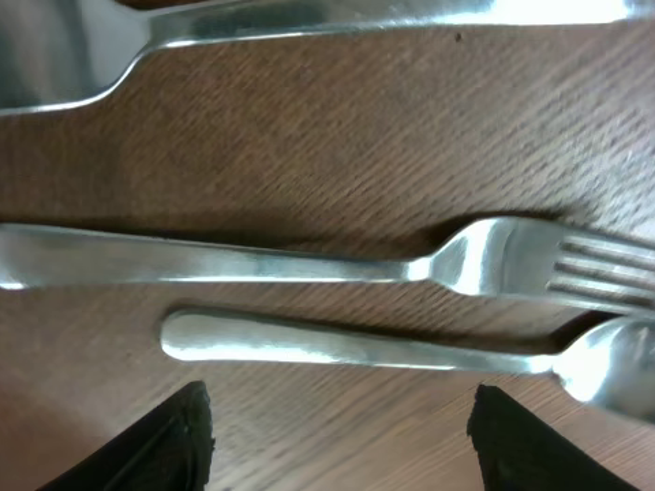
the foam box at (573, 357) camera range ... not visible
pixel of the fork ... (315, 259)
